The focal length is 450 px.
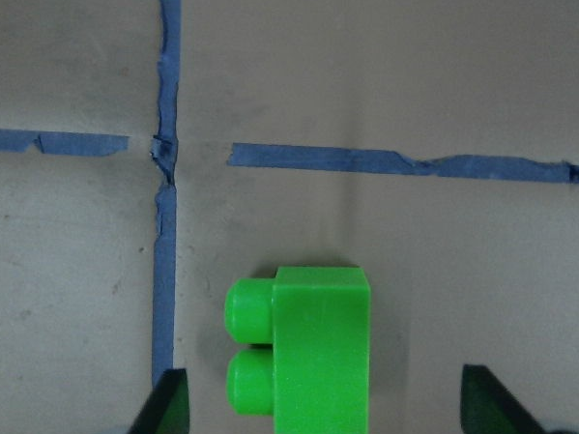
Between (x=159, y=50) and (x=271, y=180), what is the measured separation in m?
0.074

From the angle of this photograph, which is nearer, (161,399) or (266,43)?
(161,399)

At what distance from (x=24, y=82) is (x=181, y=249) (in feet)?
0.333

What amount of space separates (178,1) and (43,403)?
0.199 meters

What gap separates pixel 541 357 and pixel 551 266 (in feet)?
0.138

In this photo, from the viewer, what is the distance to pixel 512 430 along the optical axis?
0.363ft

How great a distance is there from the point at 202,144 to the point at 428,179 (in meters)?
0.100

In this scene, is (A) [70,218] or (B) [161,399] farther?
(A) [70,218]

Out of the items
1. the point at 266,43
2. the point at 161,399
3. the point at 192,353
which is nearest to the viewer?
the point at 161,399

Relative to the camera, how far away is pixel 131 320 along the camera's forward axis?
0.211 m

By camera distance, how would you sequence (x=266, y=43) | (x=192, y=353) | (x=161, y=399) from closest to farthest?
(x=161, y=399) < (x=266, y=43) < (x=192, y=353)

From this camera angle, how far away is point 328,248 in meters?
0.202

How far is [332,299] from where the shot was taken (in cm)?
17.1

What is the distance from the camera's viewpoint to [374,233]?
20.0cm

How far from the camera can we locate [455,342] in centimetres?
20.4

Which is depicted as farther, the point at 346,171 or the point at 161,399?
the point at 346,171

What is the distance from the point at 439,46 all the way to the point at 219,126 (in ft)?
0.325

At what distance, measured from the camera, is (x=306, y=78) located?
0.193 metres

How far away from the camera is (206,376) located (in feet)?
0.698

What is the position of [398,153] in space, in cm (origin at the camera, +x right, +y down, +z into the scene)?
(4.7, -2.7, 19.4)

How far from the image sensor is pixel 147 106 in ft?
0.648

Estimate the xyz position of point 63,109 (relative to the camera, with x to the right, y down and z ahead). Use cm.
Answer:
(-10.1, -4.8, 19.9)

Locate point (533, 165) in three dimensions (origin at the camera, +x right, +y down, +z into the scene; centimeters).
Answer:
(10.5, -2.2, 19.3)
